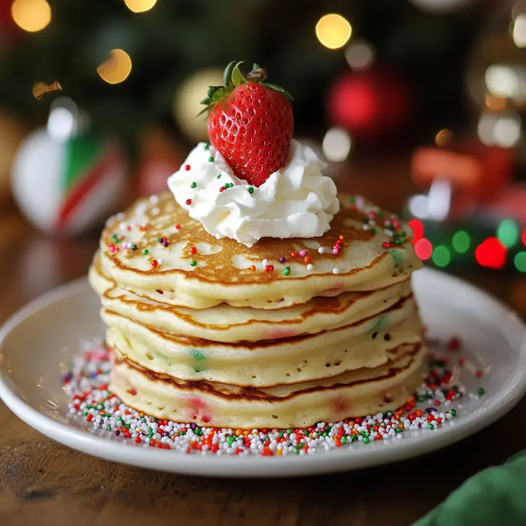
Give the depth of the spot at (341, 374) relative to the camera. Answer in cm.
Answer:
39.5 cm.
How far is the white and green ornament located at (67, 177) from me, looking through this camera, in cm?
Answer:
Its depth is about 59.8 cm.
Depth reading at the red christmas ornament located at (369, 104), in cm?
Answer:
Looks like 75.2 cm.
